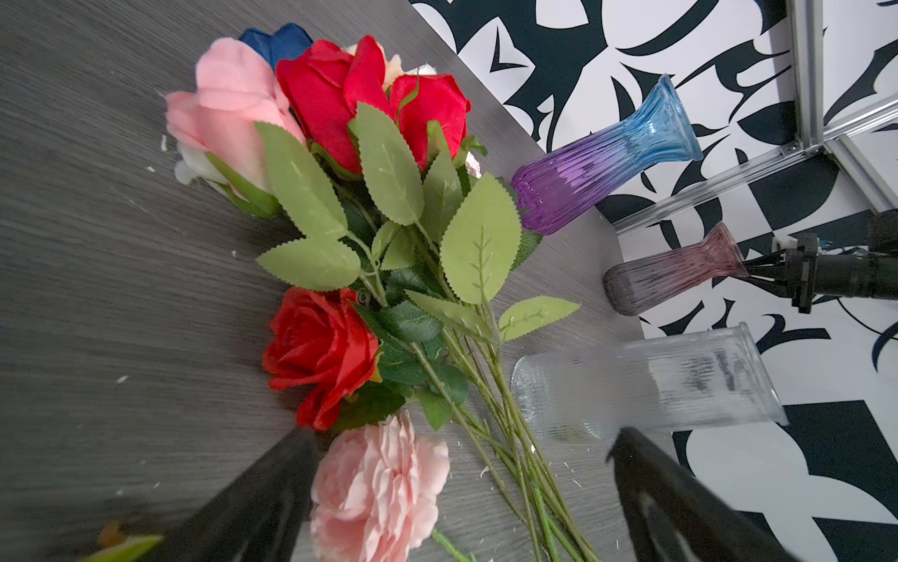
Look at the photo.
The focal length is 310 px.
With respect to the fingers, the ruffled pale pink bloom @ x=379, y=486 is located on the left.
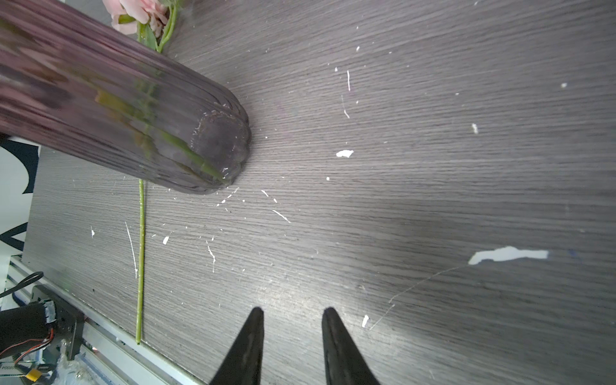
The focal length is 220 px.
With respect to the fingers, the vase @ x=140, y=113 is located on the left.
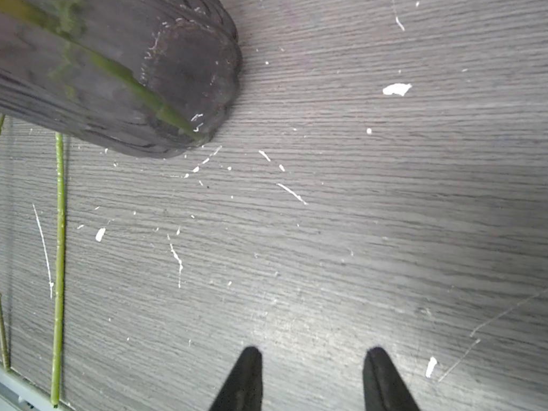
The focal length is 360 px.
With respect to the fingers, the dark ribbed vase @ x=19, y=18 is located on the left.
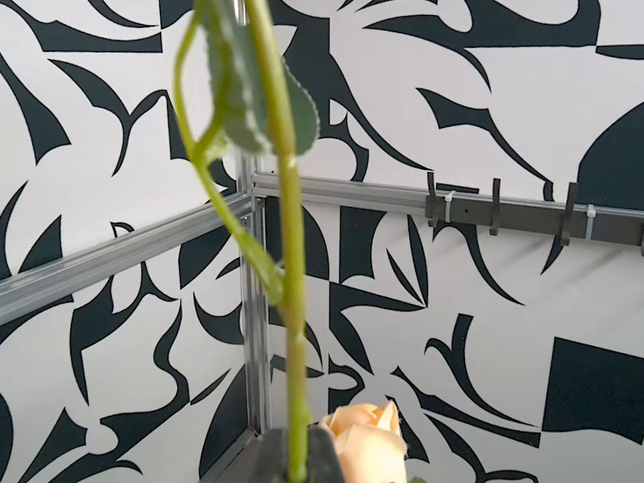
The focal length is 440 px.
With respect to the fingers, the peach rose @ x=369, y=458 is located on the right.
